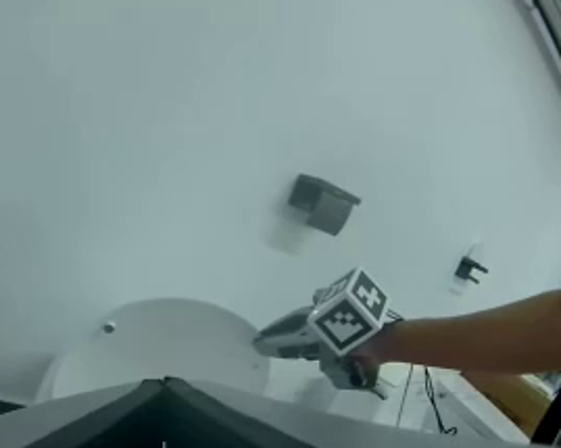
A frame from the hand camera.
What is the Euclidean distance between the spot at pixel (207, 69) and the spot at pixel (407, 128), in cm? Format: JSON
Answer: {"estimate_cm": 77}
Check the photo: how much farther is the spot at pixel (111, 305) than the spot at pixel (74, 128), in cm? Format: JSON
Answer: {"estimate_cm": 17}
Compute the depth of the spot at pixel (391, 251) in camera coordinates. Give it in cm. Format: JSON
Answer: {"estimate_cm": 130}
